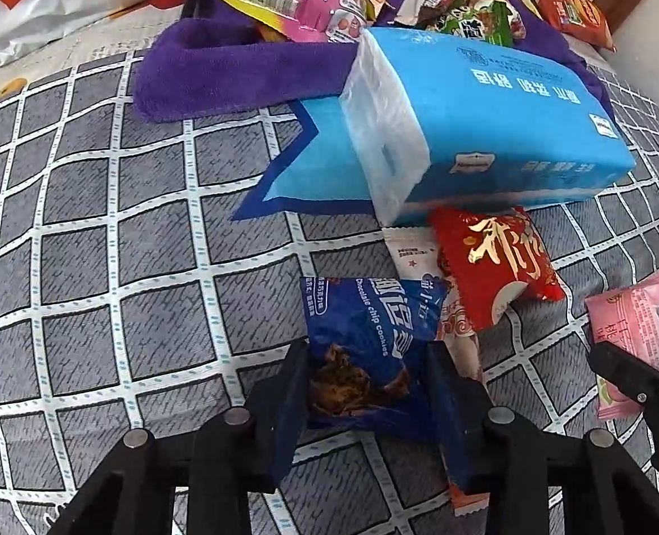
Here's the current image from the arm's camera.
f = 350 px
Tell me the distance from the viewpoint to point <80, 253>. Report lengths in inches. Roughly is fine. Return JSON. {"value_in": 5}
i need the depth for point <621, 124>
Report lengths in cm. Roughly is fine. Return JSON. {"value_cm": 25}
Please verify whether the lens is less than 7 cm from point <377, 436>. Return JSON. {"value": false}
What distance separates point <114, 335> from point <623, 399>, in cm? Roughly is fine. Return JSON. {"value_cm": 24}
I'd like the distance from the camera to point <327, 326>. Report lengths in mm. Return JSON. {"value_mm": 119}
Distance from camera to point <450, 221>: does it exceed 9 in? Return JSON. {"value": false}
